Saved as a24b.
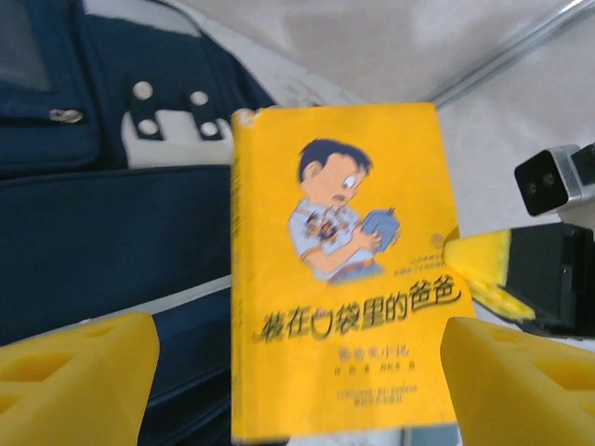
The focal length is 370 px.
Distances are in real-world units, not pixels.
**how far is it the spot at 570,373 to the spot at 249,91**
0.400 m

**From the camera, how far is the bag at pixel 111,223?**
0.250 m

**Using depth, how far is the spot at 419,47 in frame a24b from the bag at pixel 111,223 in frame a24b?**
0.601 m

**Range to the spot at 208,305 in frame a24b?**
0.265 m

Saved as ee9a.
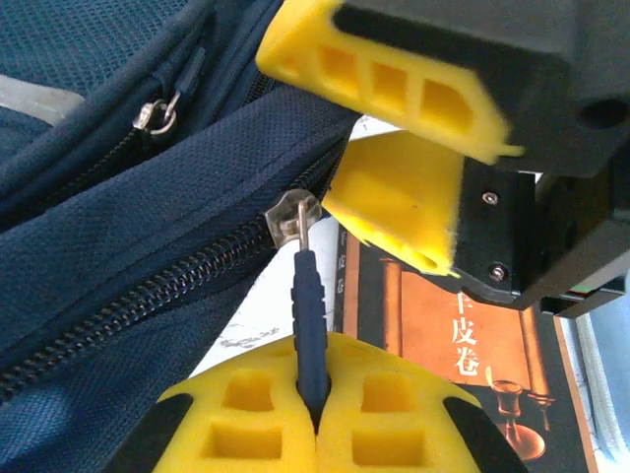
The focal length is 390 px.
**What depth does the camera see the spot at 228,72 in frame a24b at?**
0.400 m

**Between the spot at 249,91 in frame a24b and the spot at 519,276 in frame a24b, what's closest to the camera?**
the spot at 519,276 in frame a24b

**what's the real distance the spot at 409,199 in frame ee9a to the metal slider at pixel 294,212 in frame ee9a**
0.053 m

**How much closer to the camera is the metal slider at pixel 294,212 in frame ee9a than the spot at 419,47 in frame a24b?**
0.546 m

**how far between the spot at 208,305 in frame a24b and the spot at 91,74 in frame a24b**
0.209 m

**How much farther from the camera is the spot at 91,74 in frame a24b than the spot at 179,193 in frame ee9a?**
0.215 m

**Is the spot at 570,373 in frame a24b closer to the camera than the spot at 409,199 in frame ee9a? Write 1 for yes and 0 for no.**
1

